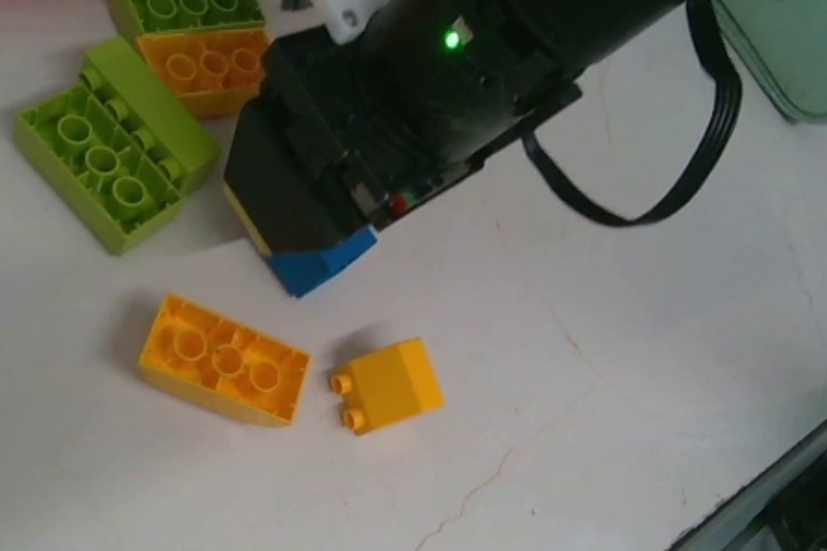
Which item is narrower across in real life, the green lego at <113, 143> or the yellow brick at <389, 385>?
yellow brick
If the green lego at <113, 143> were picked up and set down at the yellow brick at <389, 385>, which way would it have moved across the image: left or right?
right
Tell me if the green lego at <113, 143> is up or down from the yellow brick at <389, 385> in this photo.
up
